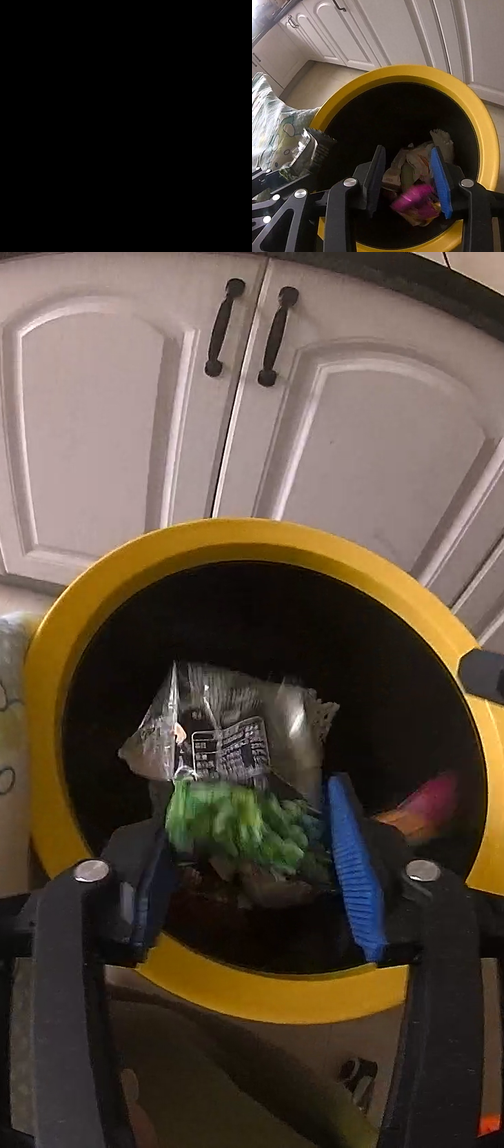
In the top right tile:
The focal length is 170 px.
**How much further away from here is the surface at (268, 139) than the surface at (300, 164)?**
around 0.081 m

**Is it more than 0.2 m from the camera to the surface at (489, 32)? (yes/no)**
yes

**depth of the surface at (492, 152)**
around 0.133 m

